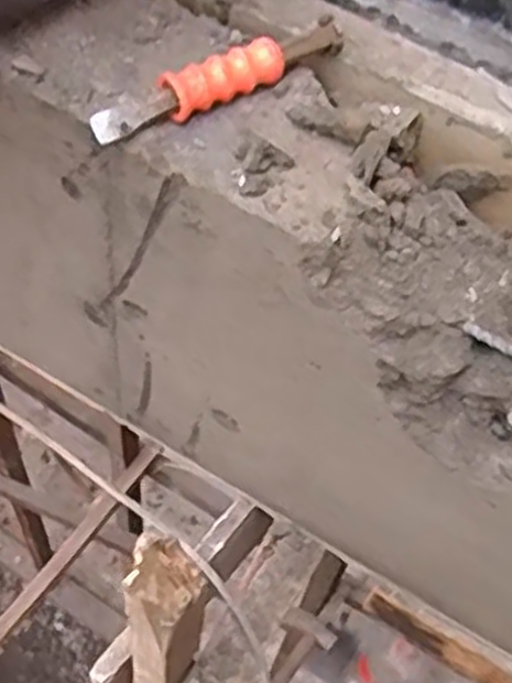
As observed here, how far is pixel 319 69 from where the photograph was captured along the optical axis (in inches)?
26.34

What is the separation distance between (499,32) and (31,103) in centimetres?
112.4

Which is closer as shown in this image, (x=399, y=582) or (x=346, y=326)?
(x=346, y=326)

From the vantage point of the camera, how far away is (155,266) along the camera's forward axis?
68.5 centimetres

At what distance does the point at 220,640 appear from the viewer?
807mm

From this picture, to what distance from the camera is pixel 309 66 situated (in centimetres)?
66.9

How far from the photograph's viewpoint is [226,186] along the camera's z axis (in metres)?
0.59

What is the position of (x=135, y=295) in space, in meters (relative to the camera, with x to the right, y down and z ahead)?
(-0.104, -0.039, 0.732)

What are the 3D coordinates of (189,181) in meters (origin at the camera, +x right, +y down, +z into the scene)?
(-0.046, -0.111, 0.597)

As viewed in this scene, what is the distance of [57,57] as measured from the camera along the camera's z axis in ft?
2.10

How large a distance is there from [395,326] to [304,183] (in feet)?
0.39

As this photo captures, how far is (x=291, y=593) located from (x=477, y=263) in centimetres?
39.9

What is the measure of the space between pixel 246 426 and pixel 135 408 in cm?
14.8

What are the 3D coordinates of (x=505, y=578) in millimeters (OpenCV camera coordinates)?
(243, 231, 829)

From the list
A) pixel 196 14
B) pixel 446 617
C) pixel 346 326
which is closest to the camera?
pixel 346 326

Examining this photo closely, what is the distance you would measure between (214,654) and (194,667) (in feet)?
0.07

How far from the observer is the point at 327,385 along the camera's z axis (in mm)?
674

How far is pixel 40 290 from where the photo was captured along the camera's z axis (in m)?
0.84

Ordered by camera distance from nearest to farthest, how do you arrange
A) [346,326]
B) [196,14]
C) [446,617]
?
1. [346,326]
2. [196,14]
3. [446,617]

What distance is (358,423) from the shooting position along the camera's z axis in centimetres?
68.7

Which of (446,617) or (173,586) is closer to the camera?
(173,586)

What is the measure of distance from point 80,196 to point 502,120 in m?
0.32

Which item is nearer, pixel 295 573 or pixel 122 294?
pixel 122 294
